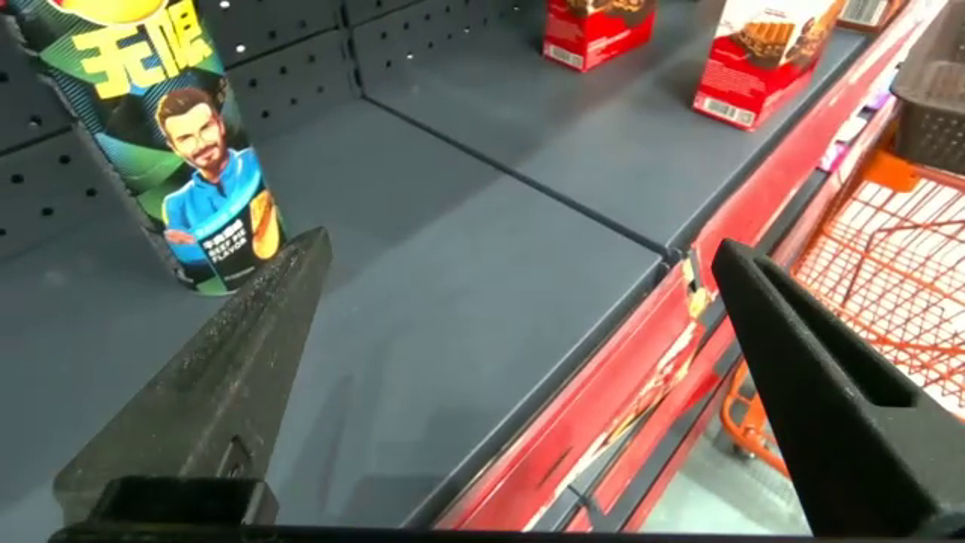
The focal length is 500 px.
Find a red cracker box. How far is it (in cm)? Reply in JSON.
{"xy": [597, 29], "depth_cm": 44.1}
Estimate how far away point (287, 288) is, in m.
0.102
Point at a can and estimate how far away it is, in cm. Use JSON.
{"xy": [125, 53], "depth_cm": 19.1}
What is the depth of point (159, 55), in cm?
20.0
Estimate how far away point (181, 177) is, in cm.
23.2
